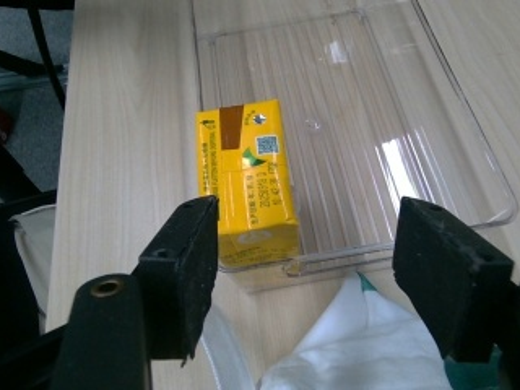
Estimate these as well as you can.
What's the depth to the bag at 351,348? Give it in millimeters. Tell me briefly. The camera sees the bag at 351,348 at a depth of 184 millimeters.
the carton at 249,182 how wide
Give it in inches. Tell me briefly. In reality, the carton at 249,182 is 1.5 inches wide.
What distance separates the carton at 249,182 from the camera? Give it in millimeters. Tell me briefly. The depth of the carton at 249,182 is 149 millimeters.
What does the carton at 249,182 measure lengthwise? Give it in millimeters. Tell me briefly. A ruler laid along the carton at 249,182 would read about 77 millimeters.
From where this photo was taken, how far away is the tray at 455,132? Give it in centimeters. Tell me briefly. The range from the camera to the tray at 455,132 is 28.2 centimeters.
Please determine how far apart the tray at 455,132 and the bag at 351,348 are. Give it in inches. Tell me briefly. Straight-line distance, the tray at 455,132 to the bag at 351,348: 7.6 inches.
